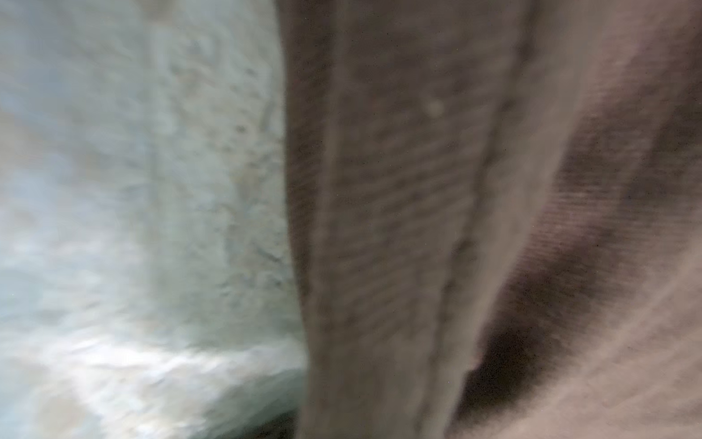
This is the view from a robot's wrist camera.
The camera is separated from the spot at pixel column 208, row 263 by 2.5 inches.
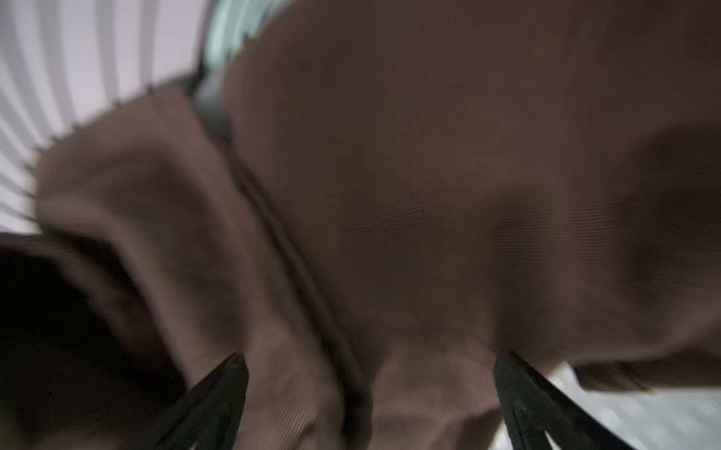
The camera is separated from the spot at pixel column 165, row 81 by 5.3 inches.
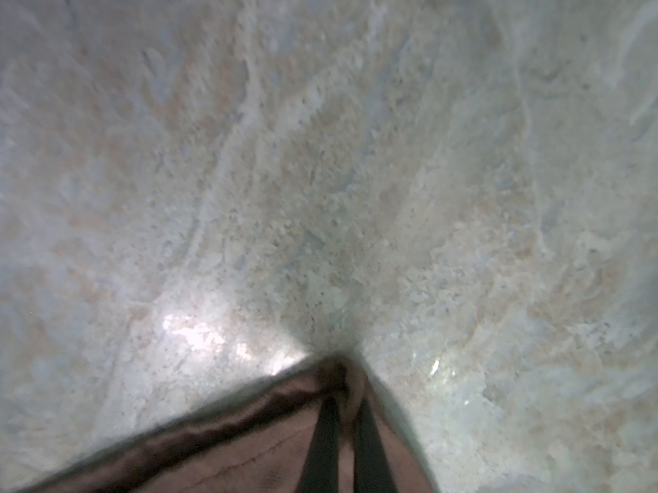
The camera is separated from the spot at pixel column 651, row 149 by 3.2 inches.
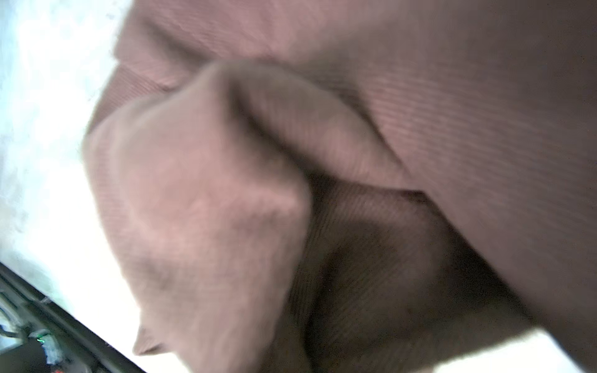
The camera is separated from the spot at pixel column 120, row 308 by 9.6 inches.
